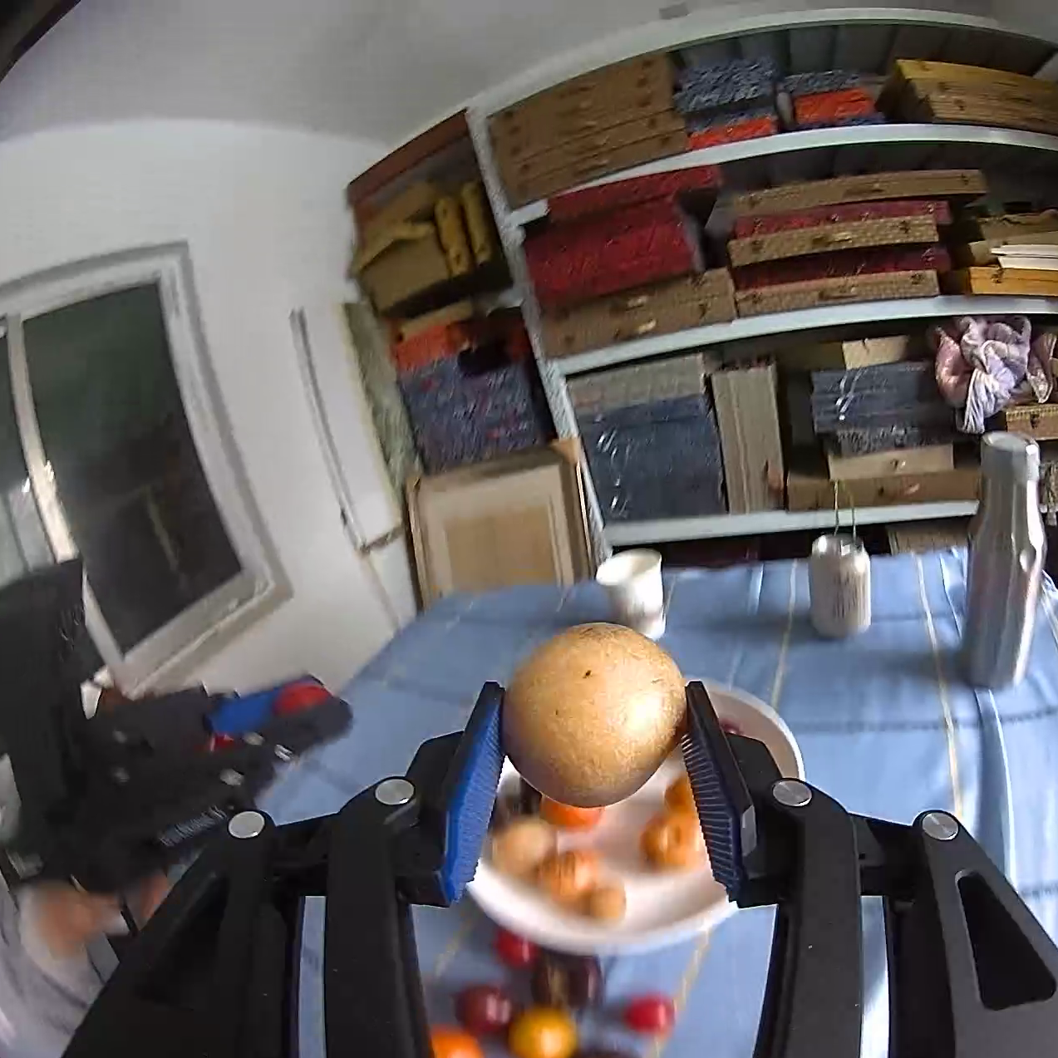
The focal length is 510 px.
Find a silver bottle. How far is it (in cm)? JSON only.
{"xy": [1006, 560], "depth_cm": 30.3}
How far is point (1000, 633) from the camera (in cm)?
32.4
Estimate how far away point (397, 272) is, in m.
1.433
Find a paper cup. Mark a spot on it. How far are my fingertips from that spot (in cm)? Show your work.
Where the fingertips would meet: at (600, 708), depth ≈ 12.9 cm
Paper cup: at (632, 575), depth ≈ 57.7 cm
Ahead = object depth − fingertip depth = 57.7 − 12.9 = 44.8 cm
Right of the fingertips ≈ 3.9 cm
Down from the fingertips ≈ -2.7 cm
Straight-line distance = √(ahead² + right² + down²) = √(44.8² + 3.9² + (-2.7)²) = 45.1 cm
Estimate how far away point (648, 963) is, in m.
0.239
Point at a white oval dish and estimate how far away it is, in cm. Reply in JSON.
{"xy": [673, 906], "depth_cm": 26.6}
